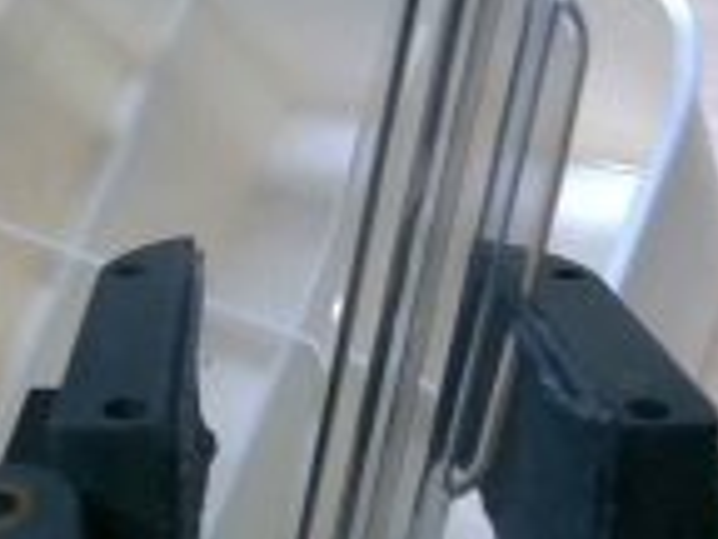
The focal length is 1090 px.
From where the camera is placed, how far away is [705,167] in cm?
16.4

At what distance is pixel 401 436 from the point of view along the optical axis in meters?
0.090

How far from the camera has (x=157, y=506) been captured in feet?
0.237

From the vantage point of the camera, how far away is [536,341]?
0.086 metres

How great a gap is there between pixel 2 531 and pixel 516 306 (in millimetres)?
45

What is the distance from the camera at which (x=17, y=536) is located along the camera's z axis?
64 mm

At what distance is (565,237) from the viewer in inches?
8.81

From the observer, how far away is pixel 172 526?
7.3cm

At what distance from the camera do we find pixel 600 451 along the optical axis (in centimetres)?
7.3

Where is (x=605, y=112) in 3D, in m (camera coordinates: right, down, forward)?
(0.045, -0.029, 0.205)

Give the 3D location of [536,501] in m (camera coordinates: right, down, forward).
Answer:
(0.013, 0.017, 0.082)

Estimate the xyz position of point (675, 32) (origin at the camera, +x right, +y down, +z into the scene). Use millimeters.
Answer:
(41, -31, 147)

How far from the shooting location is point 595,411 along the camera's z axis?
0.074m
